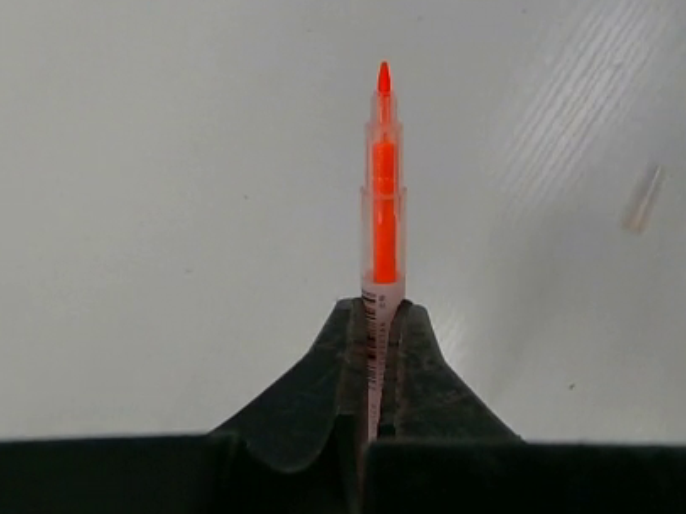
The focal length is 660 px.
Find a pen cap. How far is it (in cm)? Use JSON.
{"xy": [641, 196], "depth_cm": 32.8}
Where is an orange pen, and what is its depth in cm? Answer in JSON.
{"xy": [384, 188], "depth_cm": 14.3}
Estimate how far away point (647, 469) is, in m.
0.033
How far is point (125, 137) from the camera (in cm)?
37.2
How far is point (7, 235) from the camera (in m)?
0.379
